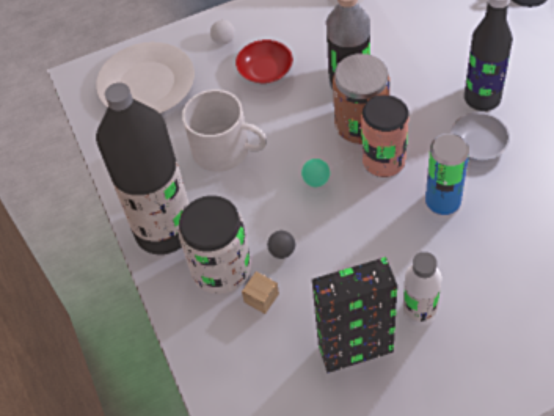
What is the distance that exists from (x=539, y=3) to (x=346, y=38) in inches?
15.95

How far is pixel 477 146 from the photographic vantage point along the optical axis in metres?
1.339

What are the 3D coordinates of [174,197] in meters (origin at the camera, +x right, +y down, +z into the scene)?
(-0.136, -0.016, 1.198)

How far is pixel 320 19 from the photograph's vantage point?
1.511 m

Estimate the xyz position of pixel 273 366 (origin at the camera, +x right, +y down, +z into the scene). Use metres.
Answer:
(-0.003, 0.204, 1.186)

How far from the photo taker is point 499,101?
54.10 inches

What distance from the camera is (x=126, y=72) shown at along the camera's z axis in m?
1.474

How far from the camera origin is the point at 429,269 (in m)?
1.093

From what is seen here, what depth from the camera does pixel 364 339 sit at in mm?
1121

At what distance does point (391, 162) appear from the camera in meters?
1.292

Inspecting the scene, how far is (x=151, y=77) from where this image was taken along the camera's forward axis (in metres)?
1.464

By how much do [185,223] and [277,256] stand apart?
0.507 ft

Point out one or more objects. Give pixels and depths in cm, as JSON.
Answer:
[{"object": "plate", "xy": [149, 74], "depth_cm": 146.8}, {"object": "bottle", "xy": [346, 30], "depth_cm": 129.5}, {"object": "can", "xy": [446, 173], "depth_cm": 119.1}, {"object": "ball", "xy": [281, 244], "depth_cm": 123.9}]
